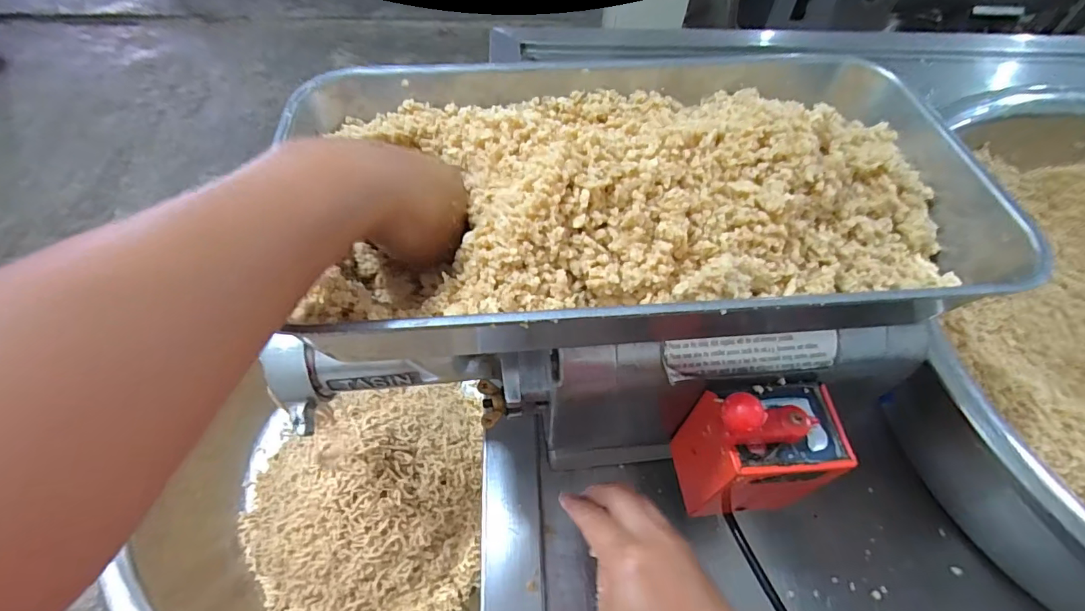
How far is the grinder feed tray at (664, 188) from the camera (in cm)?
27.9
